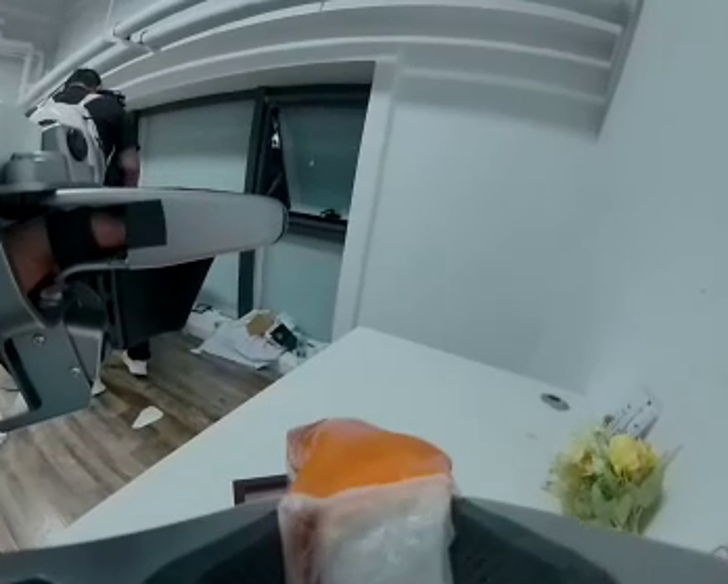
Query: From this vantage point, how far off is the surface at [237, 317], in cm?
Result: 218.5 cm.
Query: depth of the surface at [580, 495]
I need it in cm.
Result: 29.1 cm.
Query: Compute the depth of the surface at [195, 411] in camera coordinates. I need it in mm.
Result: 1326 mm.
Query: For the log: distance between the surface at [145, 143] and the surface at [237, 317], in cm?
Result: 173.6 cm.
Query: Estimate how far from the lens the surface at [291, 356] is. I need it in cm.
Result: 184.7 cm.
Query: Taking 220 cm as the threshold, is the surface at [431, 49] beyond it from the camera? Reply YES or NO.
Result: NO.
